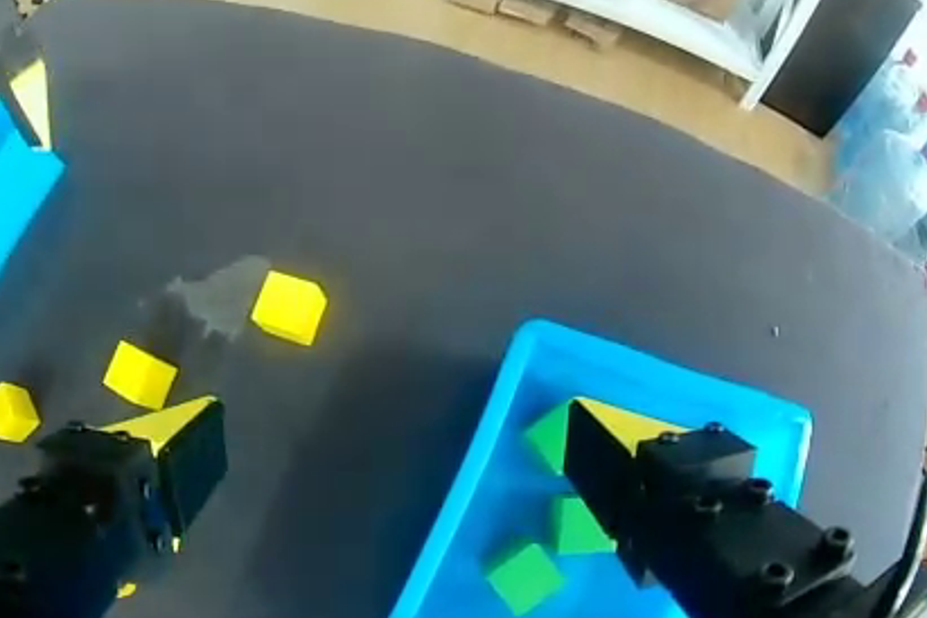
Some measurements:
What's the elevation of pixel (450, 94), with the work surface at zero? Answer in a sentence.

Its height is 0.0 centimetres.

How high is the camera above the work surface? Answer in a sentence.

The camera is at 26.8 centimetres.

